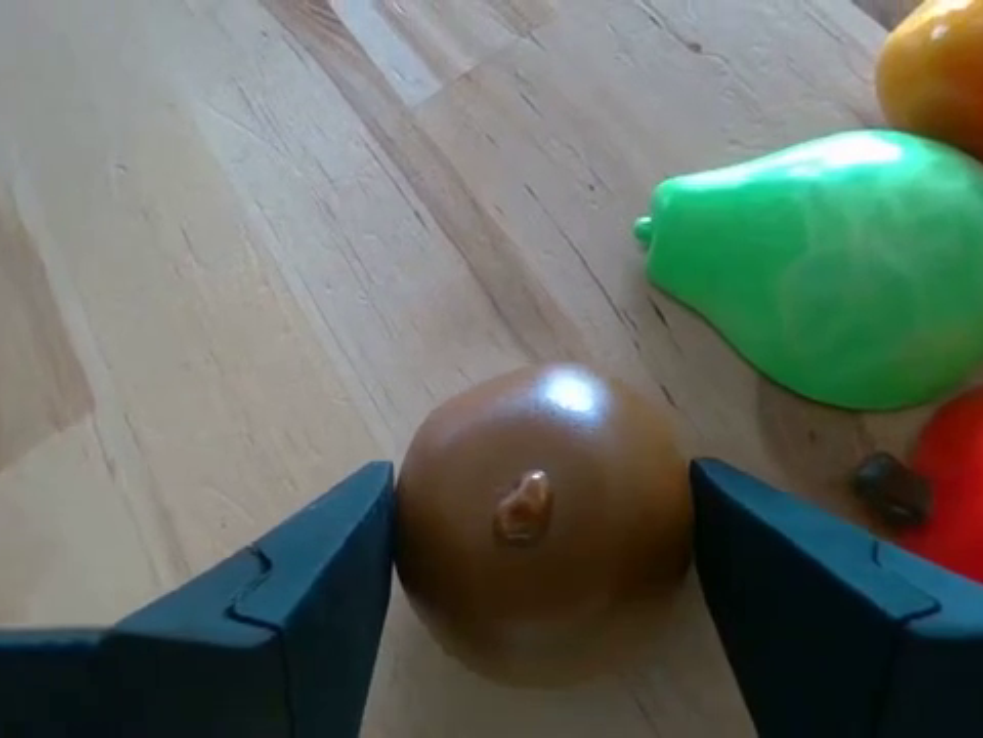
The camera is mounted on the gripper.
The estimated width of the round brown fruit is 41 mm.
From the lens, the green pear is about 100 mm away.
